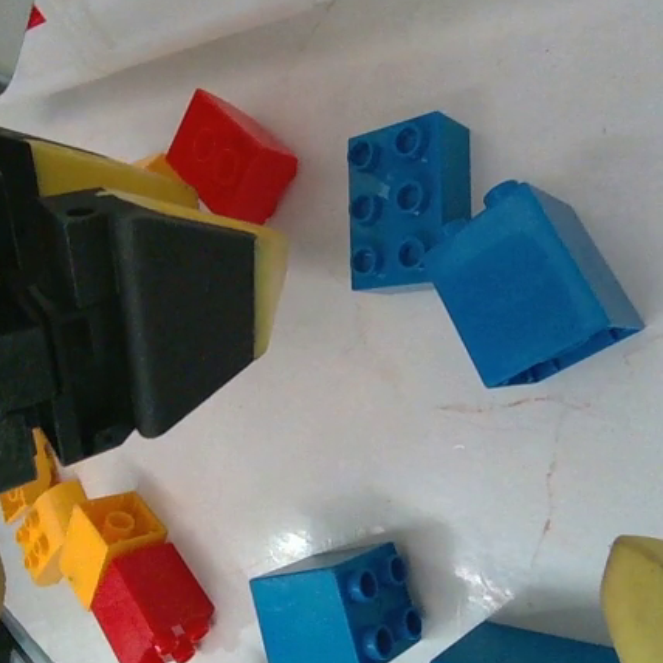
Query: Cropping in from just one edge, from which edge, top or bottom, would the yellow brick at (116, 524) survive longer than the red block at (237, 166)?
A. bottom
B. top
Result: B. top
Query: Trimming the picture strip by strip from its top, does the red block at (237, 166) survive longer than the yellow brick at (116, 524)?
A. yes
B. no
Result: B. no
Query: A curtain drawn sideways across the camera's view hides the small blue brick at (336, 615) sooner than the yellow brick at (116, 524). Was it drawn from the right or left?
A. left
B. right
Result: B. right
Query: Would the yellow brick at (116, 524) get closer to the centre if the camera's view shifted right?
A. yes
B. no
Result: B. no
